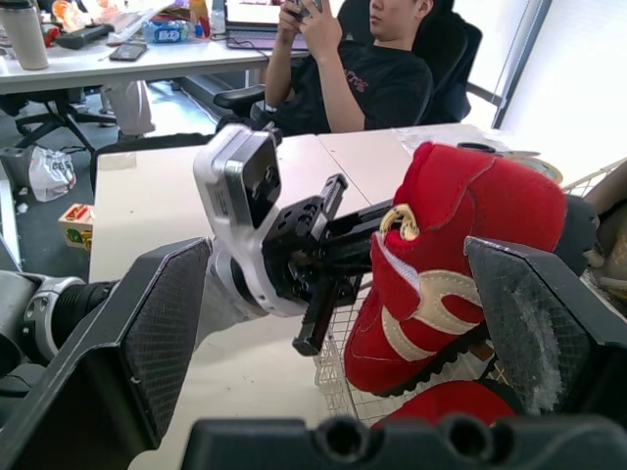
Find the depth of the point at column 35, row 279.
Roughly 292 millimetres from the viewpoint.
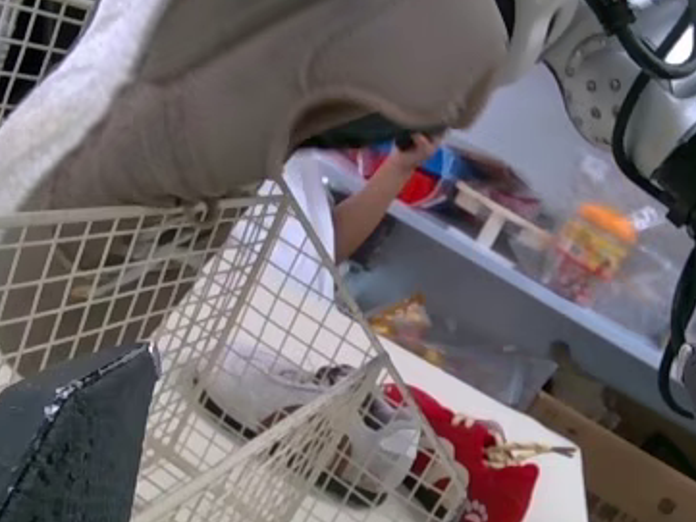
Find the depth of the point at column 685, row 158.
Roughly 321 millimetres from the viewpoint.
